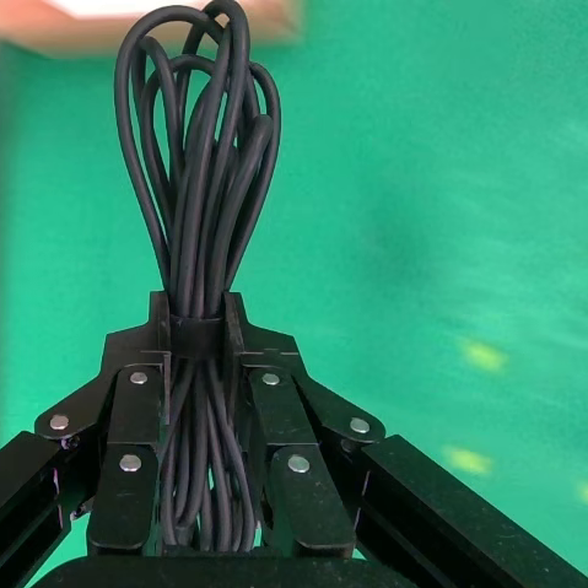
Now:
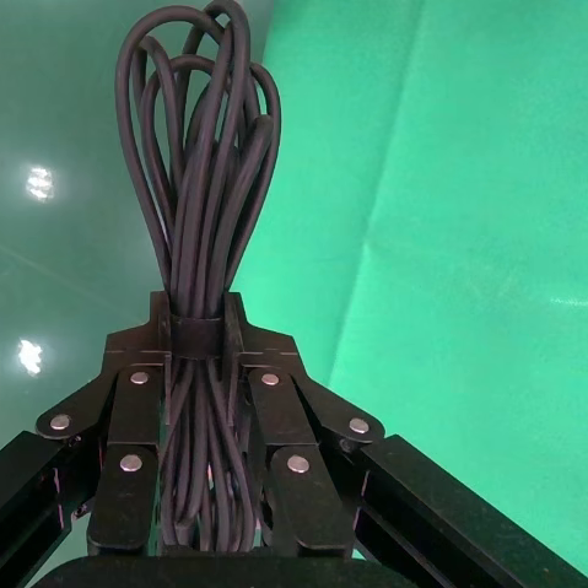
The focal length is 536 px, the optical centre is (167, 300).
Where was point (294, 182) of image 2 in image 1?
[41, 290]
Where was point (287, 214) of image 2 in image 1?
[40, 324]
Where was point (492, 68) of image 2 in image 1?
hidden
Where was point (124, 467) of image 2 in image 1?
on the gripper
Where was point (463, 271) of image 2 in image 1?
hidden
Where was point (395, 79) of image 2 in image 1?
[115, 184]
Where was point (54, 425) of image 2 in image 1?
on the gripper
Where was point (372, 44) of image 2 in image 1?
[90, 152]
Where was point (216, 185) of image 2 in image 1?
moved
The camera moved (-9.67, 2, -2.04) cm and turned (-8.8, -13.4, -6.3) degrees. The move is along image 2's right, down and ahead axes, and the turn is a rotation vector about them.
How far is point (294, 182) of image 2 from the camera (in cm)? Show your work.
In image 1: (41, 290)
Lens distortion: small
With the camera's turn undone = (41, 290) rotated by (8.8, 13.4, 6.3) degrees = (174, 201)
Shift in x = 174 - 294 = -120 px
Pixels from centre = 174 - 167 = 7 px
Depth = (focal length * move right - pixels from centre * move ahead) / shift = (536 * (-9.67) - 7 * (-2.04)) / (-120) = (-5183.12 - (-14.28)) / (-120) = -5168.84 / (-120) = 43.1 cm
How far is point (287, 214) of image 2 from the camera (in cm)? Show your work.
In image 1: (40, 324)
Lens distortion: small
With the camera's turn undone = (40, 324) rotated by (8.8, 13.4, 6.3) degrees = (170, 235)
Shift in x = 170 - 287 = -117 px
Pixels from centre = 170 - 167 = 3 px
Depth = (focal length * move right - pixels from centre * move ahead) / shift = (536 * (-9.67) - 3 * (-2.04)) / (-117) = (-5183.12 - (-6.12)) / (-117) = -5177 / (-117) = 44.2 cm
